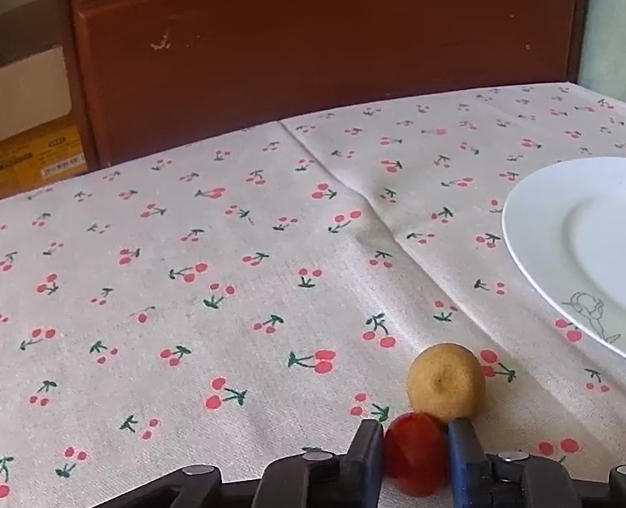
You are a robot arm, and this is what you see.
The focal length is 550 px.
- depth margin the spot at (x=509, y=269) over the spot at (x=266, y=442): 2.6 in
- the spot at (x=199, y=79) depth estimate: 15.2 in
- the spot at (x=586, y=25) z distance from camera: 18.0 in
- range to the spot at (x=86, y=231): 11.6 in
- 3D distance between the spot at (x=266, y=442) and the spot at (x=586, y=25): 19.3 in
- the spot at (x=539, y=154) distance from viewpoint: 13.2 in
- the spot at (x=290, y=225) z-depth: 11.0 in
